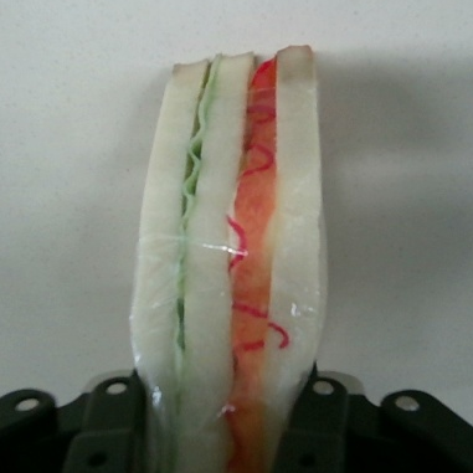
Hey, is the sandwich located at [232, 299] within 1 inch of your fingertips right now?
no

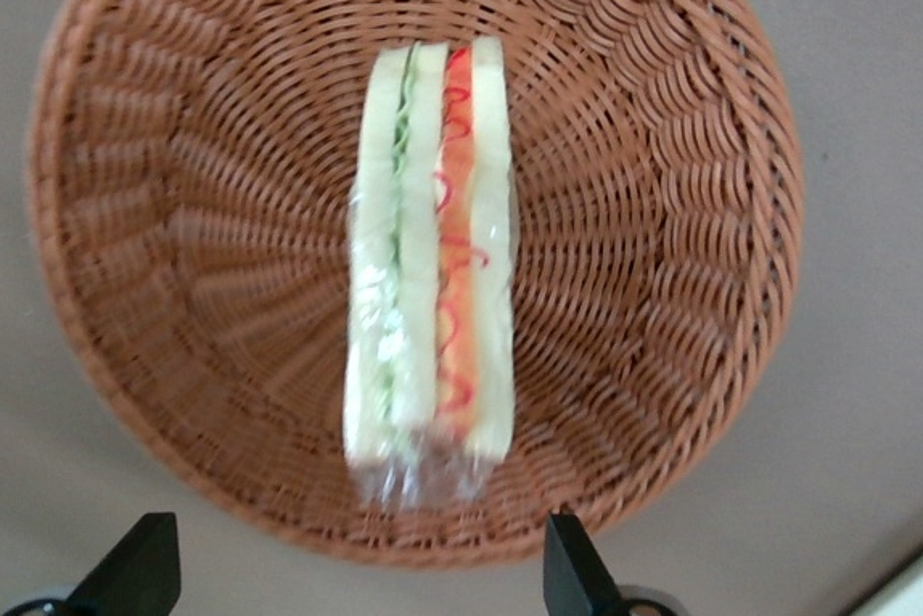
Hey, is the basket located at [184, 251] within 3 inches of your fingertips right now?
no

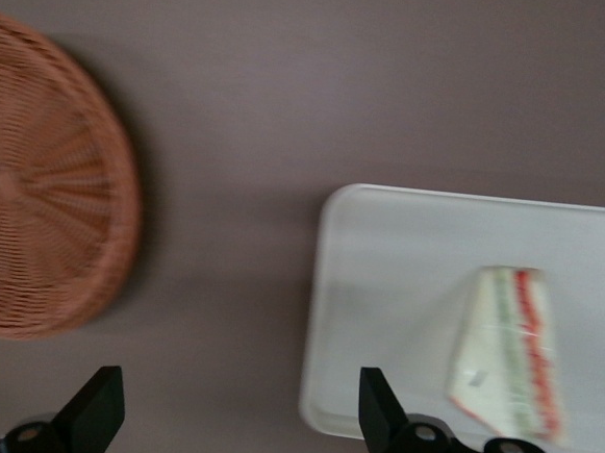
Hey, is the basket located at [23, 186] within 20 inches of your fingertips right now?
yes

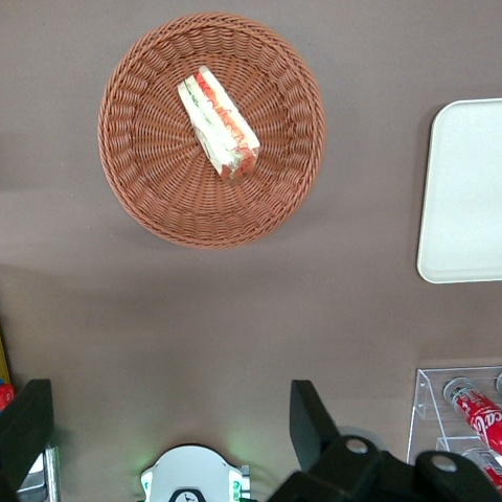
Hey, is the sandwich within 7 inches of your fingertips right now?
no

